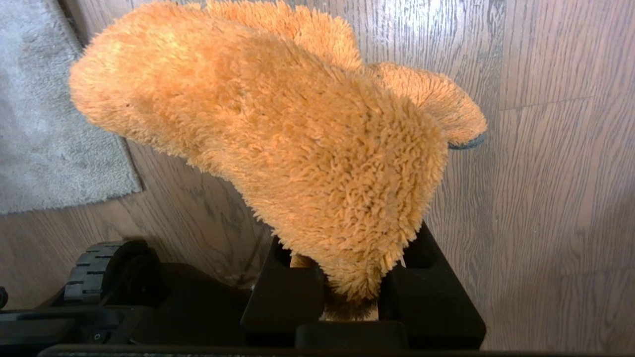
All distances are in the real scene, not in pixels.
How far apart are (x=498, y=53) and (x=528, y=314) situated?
1.616 ft

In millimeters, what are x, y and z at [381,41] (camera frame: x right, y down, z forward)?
(86, -171, 407)

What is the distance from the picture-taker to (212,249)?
53.6 centimetres

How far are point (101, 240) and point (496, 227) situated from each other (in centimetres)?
65.5

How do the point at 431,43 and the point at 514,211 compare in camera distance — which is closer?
the point at 431,43

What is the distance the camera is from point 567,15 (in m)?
0.398

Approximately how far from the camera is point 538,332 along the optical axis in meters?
0.616

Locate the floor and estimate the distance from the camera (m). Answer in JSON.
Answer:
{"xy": [560, 198], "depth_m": 0.500}

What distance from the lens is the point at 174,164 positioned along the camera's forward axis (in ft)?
1.565

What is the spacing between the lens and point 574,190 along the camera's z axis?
495 millimetres

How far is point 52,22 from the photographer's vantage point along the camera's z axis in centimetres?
38.5

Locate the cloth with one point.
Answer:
[278,144]

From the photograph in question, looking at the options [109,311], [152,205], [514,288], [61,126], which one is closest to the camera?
[109,311]

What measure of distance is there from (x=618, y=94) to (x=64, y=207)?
2.764 feet

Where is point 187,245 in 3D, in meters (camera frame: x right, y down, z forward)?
(-0.211, 0.116, 0.533)

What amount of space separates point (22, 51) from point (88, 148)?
0.133m

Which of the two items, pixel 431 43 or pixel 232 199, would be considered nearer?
pixel 431 43

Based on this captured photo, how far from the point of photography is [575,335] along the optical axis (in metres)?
0.621

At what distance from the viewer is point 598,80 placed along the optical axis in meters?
0.430
